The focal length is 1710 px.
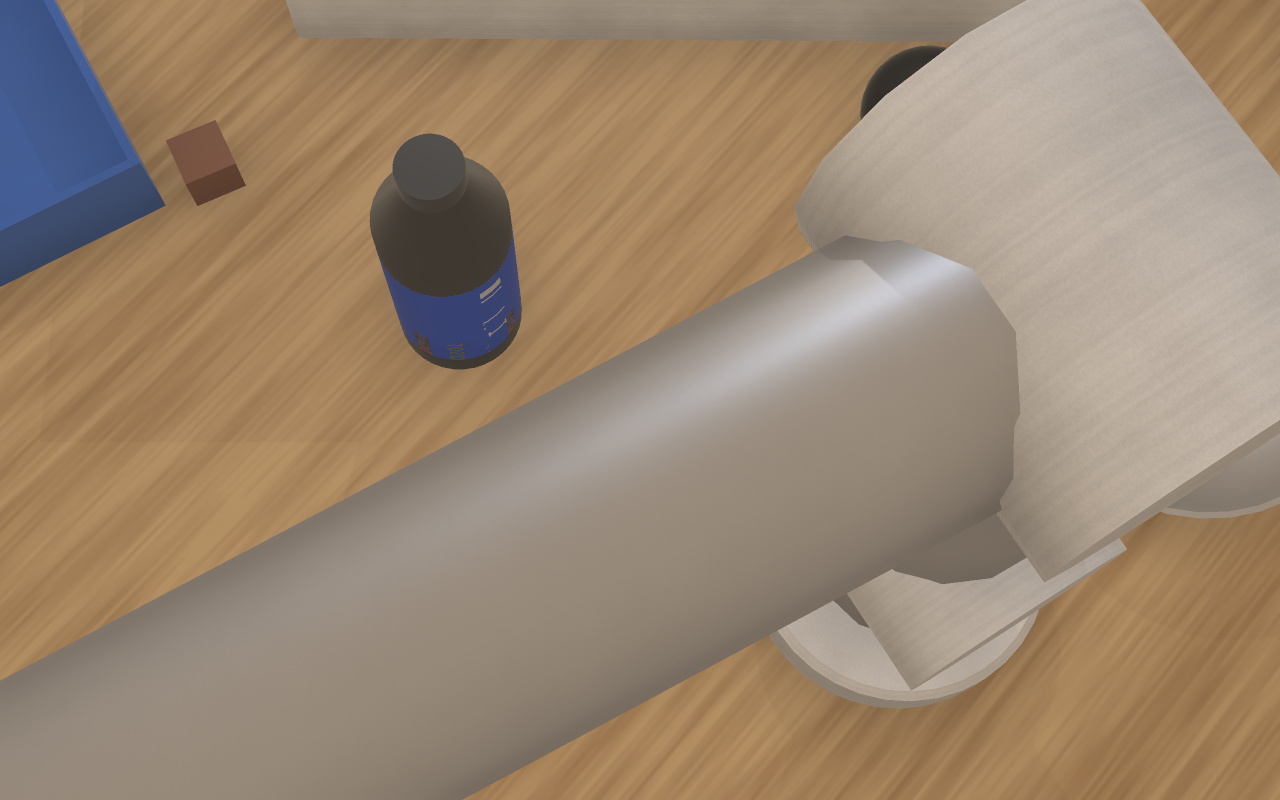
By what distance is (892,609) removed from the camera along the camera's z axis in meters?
0.677

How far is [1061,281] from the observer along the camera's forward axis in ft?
1.293

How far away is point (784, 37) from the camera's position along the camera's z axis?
0.915 meters

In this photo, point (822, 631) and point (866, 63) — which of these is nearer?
point (822, 631)

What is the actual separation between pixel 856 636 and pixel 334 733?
43.0cm

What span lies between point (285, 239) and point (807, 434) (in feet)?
1.755

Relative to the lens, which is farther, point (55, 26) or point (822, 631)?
point (55, 26)

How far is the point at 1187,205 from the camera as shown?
393 millimetres

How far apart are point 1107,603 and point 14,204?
0.586m

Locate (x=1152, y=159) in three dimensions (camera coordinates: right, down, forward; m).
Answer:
(0.119, -0.056, 0.397)

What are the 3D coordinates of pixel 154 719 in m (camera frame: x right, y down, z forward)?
(-0.112, 0.074, 0.395)

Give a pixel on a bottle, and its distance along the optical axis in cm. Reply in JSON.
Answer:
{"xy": [447, 254], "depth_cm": 73.3}

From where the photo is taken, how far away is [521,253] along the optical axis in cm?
87.8

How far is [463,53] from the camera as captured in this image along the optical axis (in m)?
0.911

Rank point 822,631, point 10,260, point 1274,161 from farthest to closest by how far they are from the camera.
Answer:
point 1274,161, point 10,260, point 822,631

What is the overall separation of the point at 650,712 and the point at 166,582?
0.241m

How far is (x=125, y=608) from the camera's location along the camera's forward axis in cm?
81.9

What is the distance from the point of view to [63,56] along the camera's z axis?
902 mm
